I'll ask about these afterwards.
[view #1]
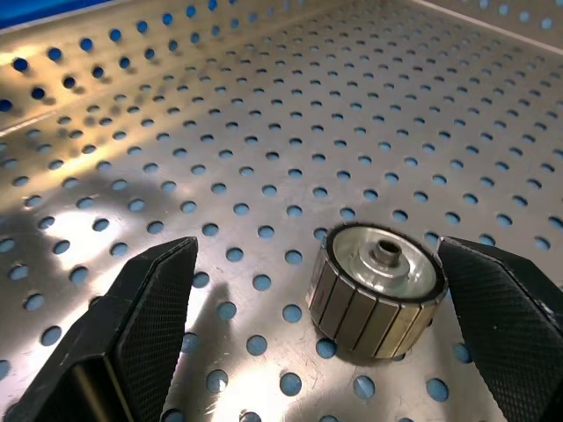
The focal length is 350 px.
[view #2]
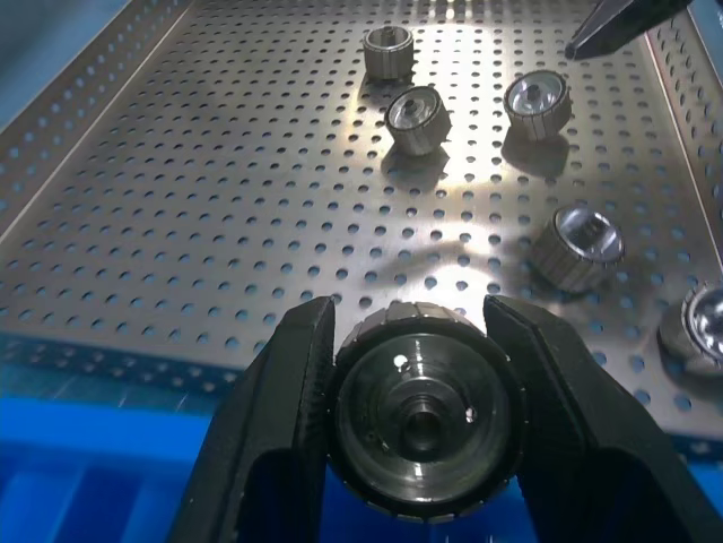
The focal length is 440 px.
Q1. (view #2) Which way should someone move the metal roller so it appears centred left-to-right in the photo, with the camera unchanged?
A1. left

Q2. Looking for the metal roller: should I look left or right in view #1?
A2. right

